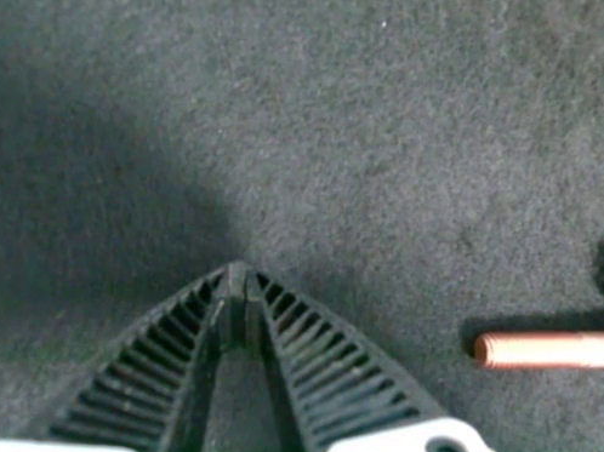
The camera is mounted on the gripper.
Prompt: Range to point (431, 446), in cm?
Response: 8.1

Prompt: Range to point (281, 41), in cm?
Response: 15.3

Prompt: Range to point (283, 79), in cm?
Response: 15.3

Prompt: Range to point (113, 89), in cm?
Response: 14.6

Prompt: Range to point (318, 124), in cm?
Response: 15.4

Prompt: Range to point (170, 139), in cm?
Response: 14.8

